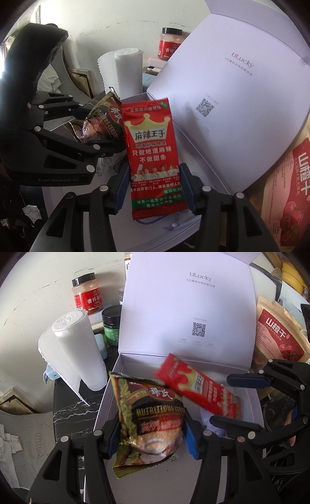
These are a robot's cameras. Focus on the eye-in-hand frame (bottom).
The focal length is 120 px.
Which has the larger depth value, the paper towel roll seen at [81, 353] or pixel [110, 315]?
Answer:
pixel [110, 315]
How much farther away does the green jar seen at [111, 327] sit than the red packet seen at [199, 388] in metres?
Answer:
0.098
So how far away from us is the box lid seen at [184, 310] in this picture in metres?
Answer:
0.138
I wonder if the open white box seen at [108, 399] is further away from the camera than pixel [98, 450].
Answer:
Yes
